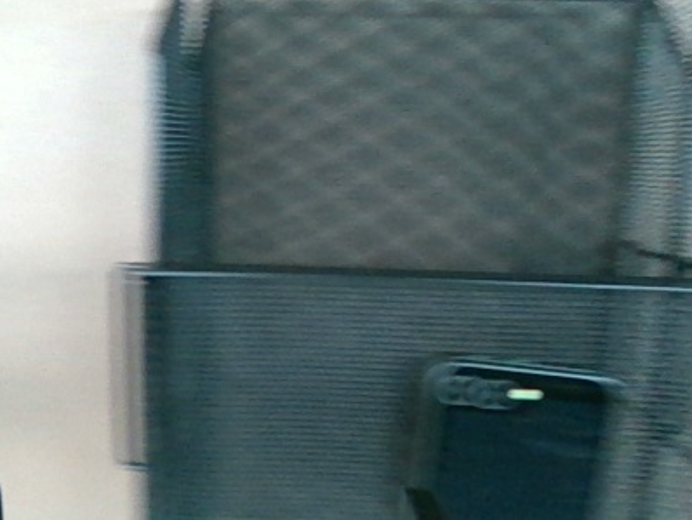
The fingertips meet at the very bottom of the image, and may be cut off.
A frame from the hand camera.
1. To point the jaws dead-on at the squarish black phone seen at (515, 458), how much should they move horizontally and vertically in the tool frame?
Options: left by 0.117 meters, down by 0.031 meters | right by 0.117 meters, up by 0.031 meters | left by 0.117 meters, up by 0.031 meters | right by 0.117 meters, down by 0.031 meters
right by 0.117 meters, down by 0.031 meters
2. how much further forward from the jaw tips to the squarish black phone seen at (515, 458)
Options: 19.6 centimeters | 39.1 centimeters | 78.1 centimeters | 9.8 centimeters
9.8 centimeters
